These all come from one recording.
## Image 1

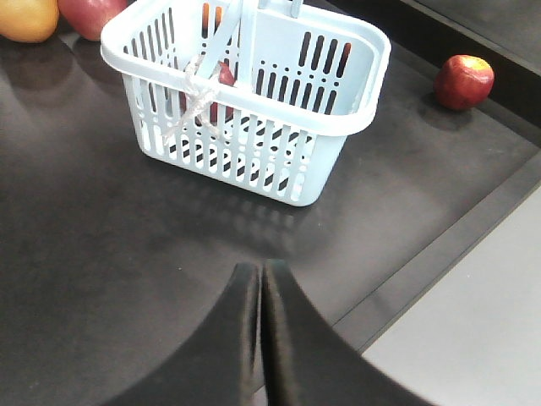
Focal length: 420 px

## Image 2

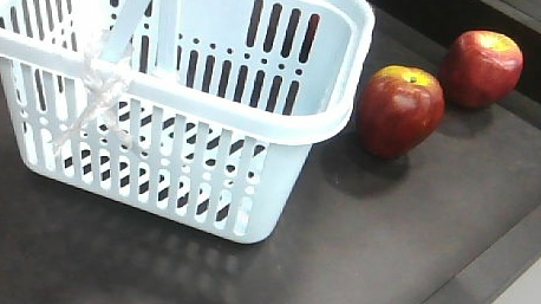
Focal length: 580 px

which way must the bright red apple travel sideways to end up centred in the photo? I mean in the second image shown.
left
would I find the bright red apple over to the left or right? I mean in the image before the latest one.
right
